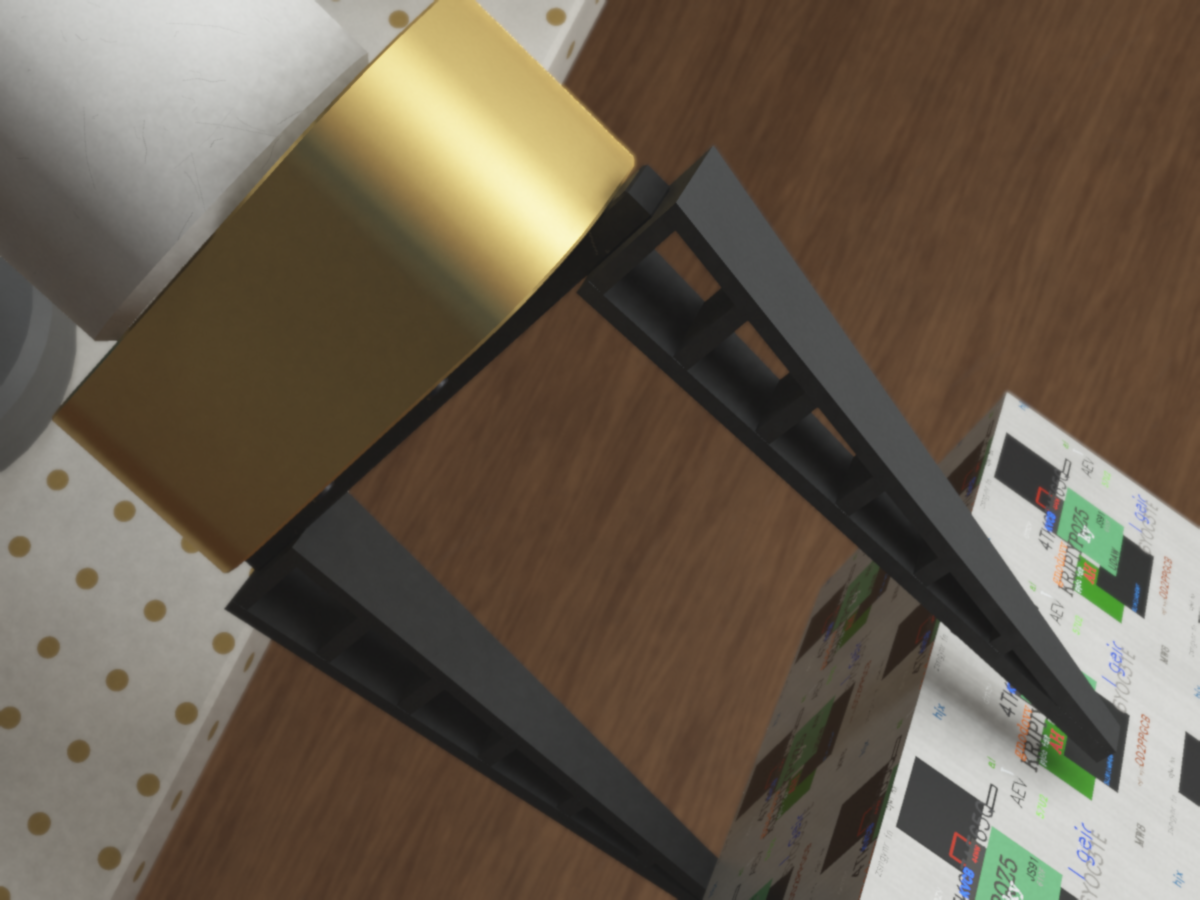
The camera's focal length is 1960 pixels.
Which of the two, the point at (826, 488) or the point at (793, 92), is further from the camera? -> the point at (793, 92)
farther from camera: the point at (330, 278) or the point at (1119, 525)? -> the point at (1119, 525)
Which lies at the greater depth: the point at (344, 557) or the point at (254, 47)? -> the point at (344, 557)
